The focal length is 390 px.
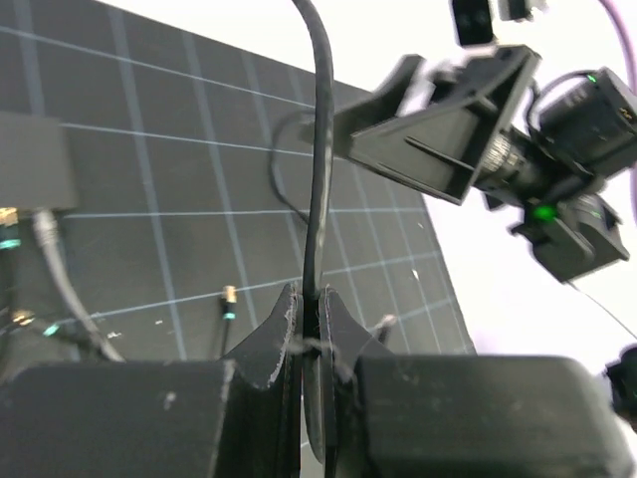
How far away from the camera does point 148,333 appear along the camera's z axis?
42.2cm

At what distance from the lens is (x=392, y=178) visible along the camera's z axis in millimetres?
238

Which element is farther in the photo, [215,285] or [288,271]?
[288,271]

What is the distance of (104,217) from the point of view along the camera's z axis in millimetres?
427

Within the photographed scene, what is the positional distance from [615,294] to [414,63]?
709 millimetres

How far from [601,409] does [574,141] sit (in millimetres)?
310

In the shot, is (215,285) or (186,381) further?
(215,285)

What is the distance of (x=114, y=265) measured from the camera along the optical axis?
0.419 metres

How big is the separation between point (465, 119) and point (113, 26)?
49.8 cm

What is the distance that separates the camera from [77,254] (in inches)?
15.64

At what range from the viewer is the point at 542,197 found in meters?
0.325

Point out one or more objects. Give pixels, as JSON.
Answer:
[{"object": "thin black cable", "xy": [320, 149]}]

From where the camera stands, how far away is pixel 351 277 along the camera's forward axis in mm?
677

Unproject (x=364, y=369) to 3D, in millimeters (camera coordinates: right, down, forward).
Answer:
(4, 12, 37)

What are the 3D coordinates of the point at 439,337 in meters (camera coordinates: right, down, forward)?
(0.249, 0.199, 0.809)

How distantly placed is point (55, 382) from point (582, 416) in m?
0.043

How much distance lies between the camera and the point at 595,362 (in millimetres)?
789

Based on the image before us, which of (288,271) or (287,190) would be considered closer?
(288,271)
